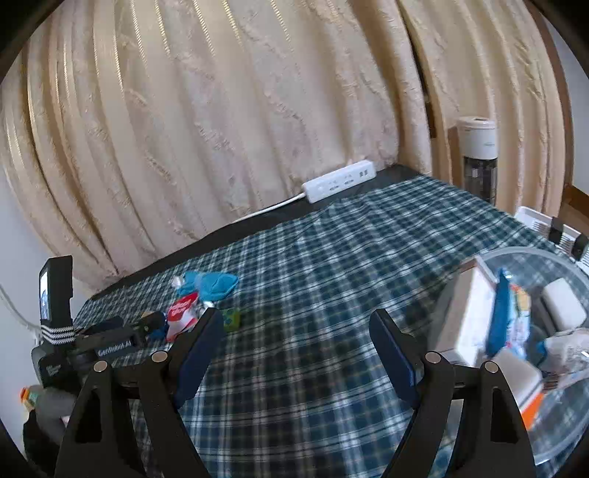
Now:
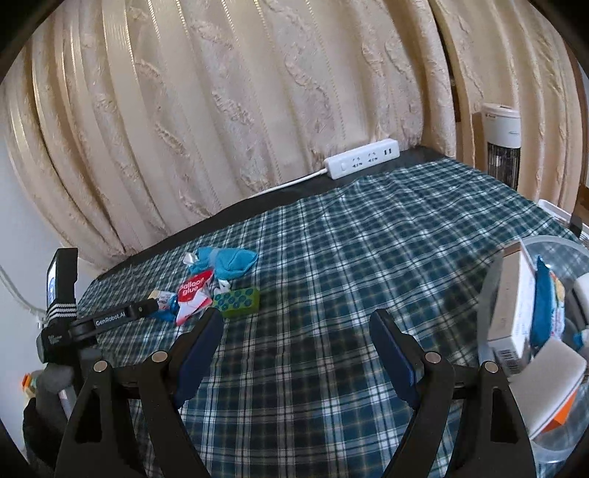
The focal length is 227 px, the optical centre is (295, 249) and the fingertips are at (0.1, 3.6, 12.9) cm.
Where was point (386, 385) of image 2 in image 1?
[349, 392]
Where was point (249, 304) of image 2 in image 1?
[229, 323]
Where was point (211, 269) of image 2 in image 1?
[197, 292]
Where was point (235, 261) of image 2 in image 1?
[218, 284]
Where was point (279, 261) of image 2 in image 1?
[258, 283]
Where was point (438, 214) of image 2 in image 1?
[406, 234]
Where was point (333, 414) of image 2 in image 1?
[302, 417]
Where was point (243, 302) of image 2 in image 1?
[225, 321]
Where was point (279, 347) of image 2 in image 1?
[255, 360]
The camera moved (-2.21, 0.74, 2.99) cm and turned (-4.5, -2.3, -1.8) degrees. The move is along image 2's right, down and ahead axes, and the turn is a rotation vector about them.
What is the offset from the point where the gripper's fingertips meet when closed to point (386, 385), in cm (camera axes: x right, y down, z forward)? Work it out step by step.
In image 1: (349, 392)
Lens distortion: too large to triangulate
Depth by eye ≈ 14.3 cm
Right of the camera ≈ 7.1 cm
Down from the camera ≈ 10.6 cm
Offset = (right, down, depth) − fingertips = (7.1, 10.6, 14.3) − (0.1, 3.6, 12.9) = (7.0, 7.0, 1.4) cm
Would the fingertips close on that exact spot? no
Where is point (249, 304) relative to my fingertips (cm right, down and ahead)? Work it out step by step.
In image 1: (229, 323)
Lens distortion: too large to triangulate
Depth by eye ≈ 24.8 cm
Right of the camera ≈ -5.2 cm
Down from the camera ≈ 6.2 cm
Offset = (right, down, depth) − fingertips = (-5.2, 6.2, 24.8) − (0.1, 3.6, 12.9) = (-5.3, 2.6, 11.9) cm
Would the fingertips close on that exact spot? no
